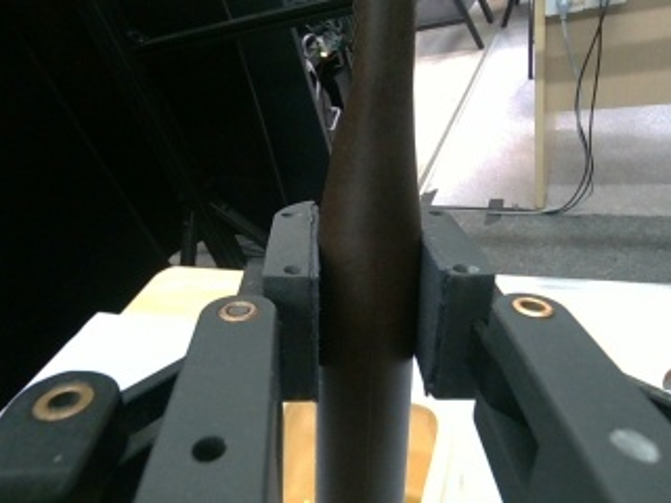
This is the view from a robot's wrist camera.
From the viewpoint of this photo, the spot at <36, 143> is 1017 millimetres away.
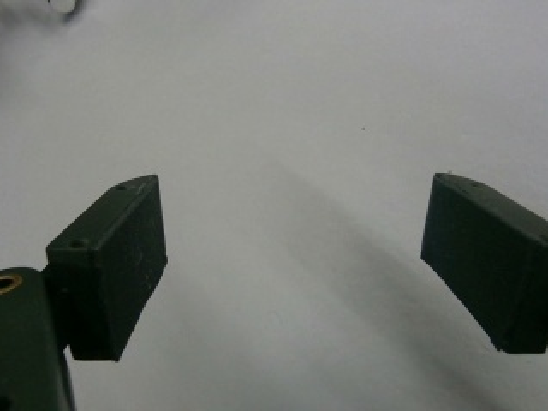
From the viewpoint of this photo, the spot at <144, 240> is 90 millimetres away.
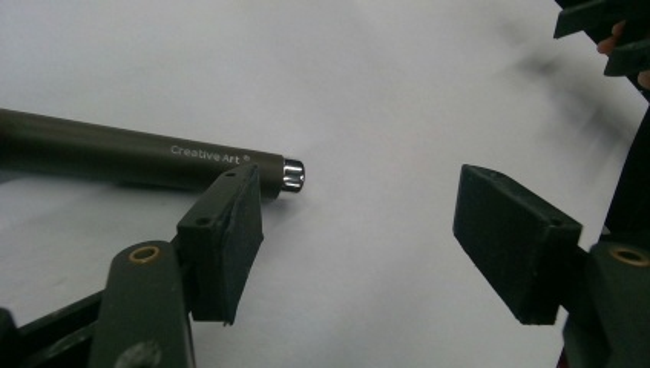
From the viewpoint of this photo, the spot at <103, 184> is 126 millimetres away.
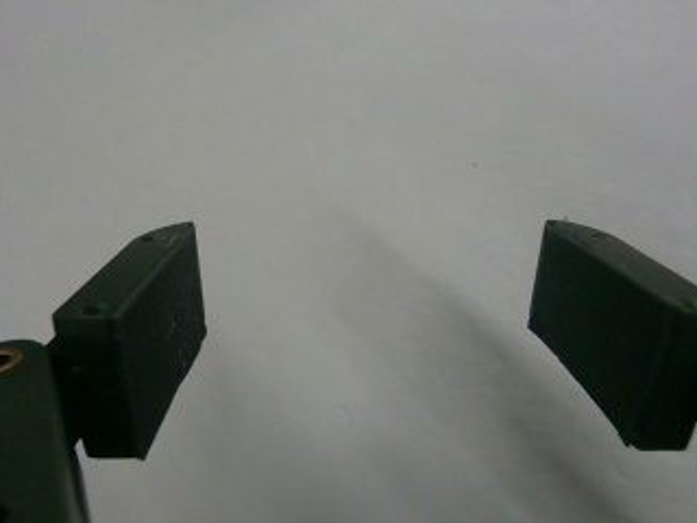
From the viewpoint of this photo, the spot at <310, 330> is 148 millimetres away.
